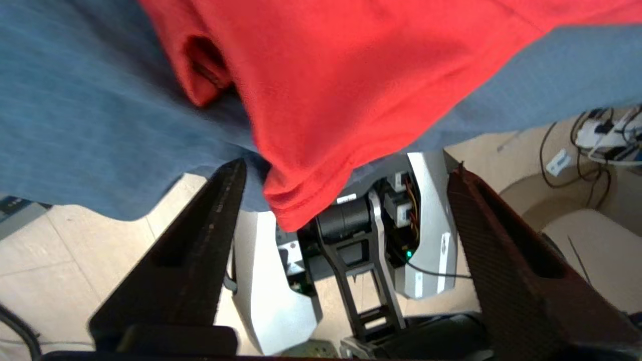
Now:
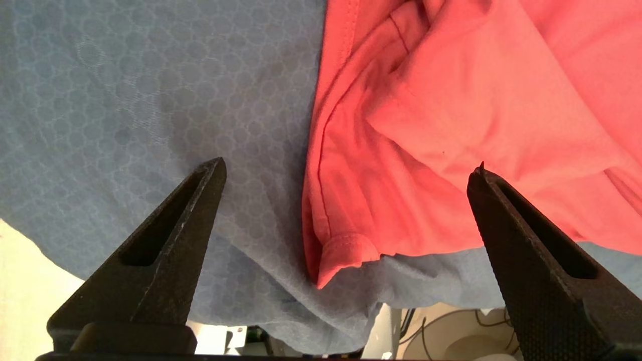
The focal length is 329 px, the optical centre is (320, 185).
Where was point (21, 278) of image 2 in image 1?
[101, 248]
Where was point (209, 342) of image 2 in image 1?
[266, 261]
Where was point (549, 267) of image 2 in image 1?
on the gripper
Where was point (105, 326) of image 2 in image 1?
on the gripper
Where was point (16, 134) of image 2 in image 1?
out of view
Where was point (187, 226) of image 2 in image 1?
on the gripper
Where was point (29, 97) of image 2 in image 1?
out of view
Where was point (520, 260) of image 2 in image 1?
on the gripper
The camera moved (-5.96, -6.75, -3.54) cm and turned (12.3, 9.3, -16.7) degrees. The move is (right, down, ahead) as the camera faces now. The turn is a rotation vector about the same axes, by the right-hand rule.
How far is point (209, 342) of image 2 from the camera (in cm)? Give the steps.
Same point in image 1: (266, 261)
Lens distortion: small
With the camera's turn undone = (266, 261) rotated by (-12.3, -9.3, 16.7) degrees = (170, 315)
Shift in x = 170 - 209 = -39 px
Pixels from centre = 170 - 320 = -150 px
Depth = (focal length * move right - pixels from centre * move ahead) / shift = (329 * (-5.96) - (-150) * (-3.54)) / (-39) = (-1960.84 - 531) / (-39) = -2491.84 / (-39) = 63.9 cm
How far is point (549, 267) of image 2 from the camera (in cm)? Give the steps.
Same point in image 1: it moves with the camera, so can't triangulate
Depth: about 8.0 cm
